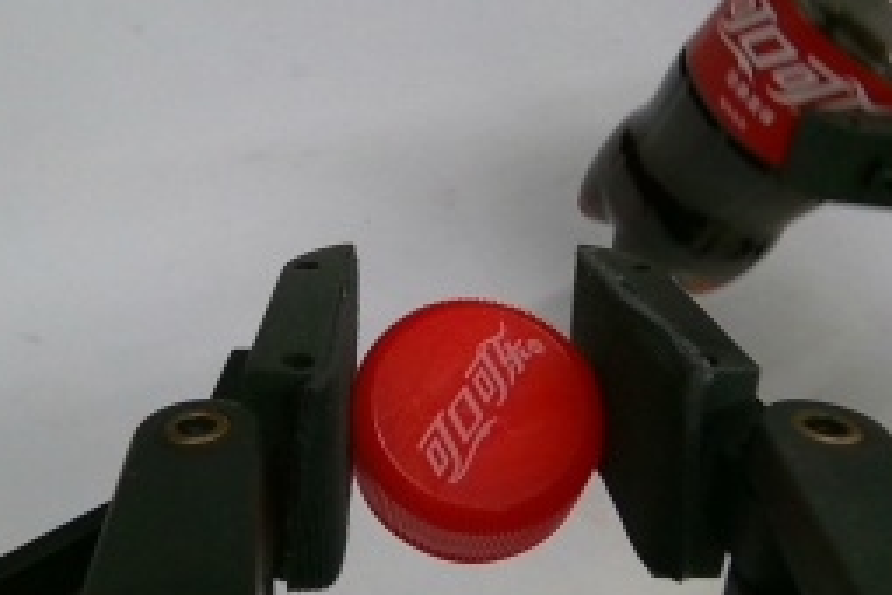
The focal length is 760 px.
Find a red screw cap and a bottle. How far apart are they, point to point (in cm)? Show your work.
Red screw cap: at (477, 425), depth ≈ 9.0 cm
Bottle: at (757, 78), depth ≈ 19.3 cm
Offset across the image ≈ 10.8 cm
Depth offset = 19.3 - 9.0 = 10.3 cm
Straight-line distance = √(offset across the image² + depth offset²) = √(10.8² + 10.3²) = 14.9 cm
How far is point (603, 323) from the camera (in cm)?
9.9
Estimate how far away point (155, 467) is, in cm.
6.8
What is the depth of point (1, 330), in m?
0.225
